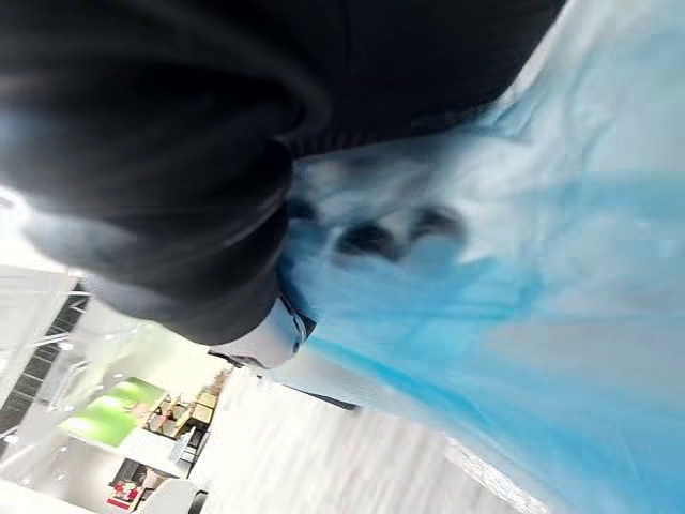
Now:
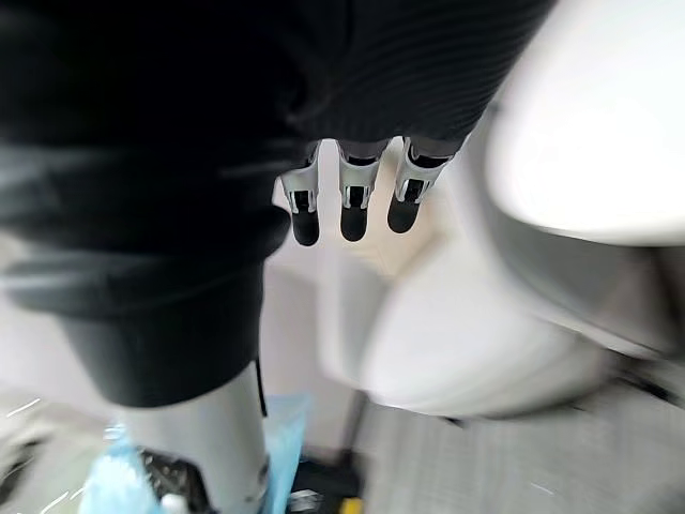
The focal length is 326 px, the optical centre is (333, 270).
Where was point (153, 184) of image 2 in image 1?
on the gripper
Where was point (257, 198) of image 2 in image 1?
on the gripper
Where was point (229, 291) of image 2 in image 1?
on the gripper
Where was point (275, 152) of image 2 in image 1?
on the gripper
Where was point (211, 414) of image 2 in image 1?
moved
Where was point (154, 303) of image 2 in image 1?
on the gripper
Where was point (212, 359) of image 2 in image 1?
on the gripper
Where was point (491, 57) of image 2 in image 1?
on the gripper
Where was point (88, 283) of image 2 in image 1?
moved
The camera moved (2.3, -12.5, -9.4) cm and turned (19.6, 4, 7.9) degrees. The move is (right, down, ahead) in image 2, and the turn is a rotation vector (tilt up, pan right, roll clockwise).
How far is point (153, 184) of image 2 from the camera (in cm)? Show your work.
Same point in image 1: it moves with the camera, so can't triangulate
Depth ≈ 4.3 cm
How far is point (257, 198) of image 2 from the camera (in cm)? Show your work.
Same point in image 1: it moves with the camera, so can't triangulate
Depth ≈ 5.1 cm
